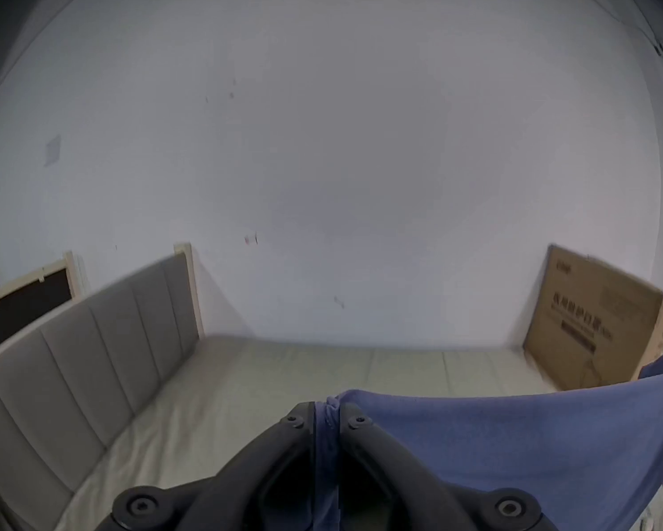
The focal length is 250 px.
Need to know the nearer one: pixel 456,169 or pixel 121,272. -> pixel 456,169
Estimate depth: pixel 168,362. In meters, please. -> about 0.691 m
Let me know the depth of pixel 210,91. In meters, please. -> about 0.752 m
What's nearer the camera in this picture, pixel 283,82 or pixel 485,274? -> pixel 283,82
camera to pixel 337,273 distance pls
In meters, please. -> about 0.919 m
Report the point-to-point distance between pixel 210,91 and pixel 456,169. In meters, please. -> about 0.951 m
